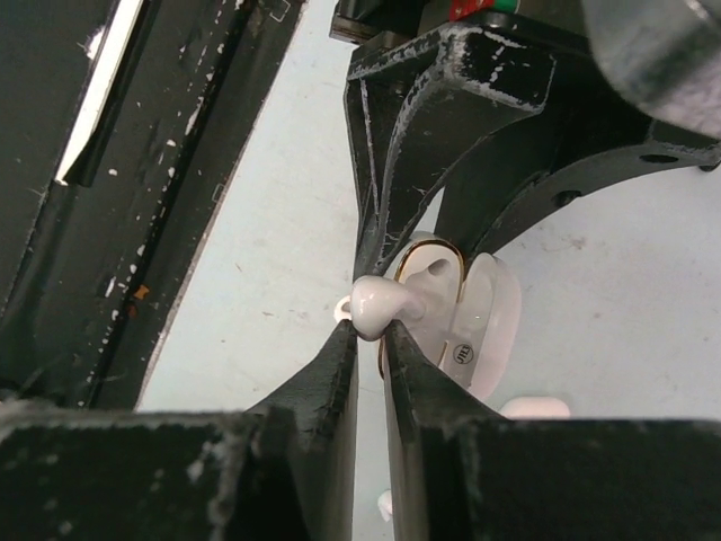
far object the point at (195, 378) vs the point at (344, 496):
point at (195, 378)
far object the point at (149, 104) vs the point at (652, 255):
point at (652, 255)
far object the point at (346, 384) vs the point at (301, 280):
point at (301, 280)
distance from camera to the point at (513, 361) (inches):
16.0
